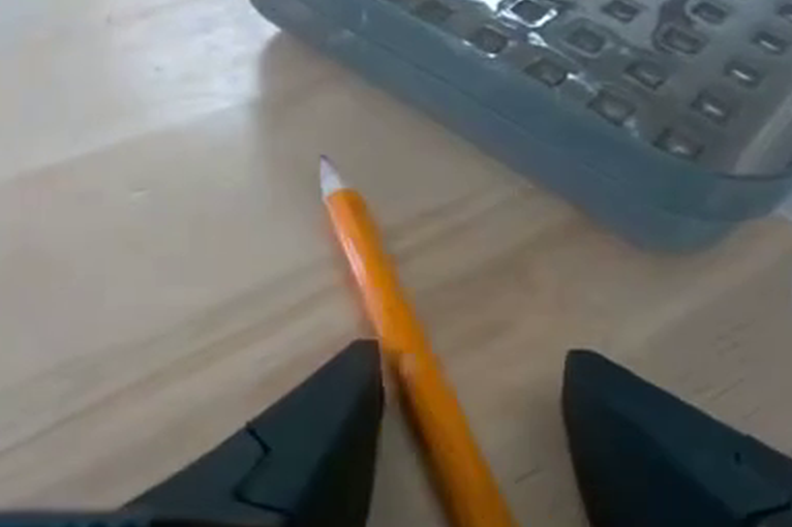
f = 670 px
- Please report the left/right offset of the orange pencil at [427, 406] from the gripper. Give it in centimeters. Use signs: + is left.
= 0.9
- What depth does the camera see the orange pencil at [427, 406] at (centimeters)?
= 7.9
